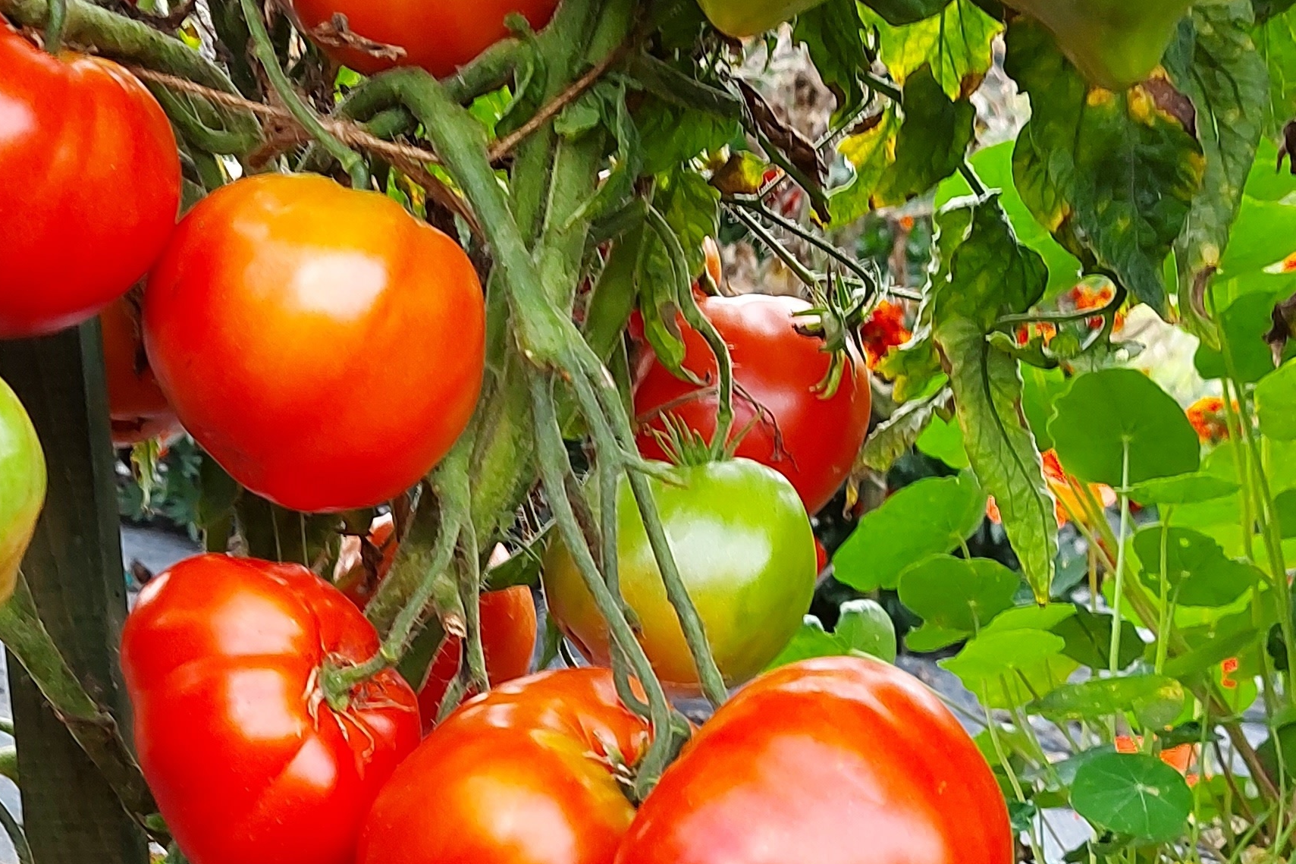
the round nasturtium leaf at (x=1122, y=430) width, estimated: 54 millimetres
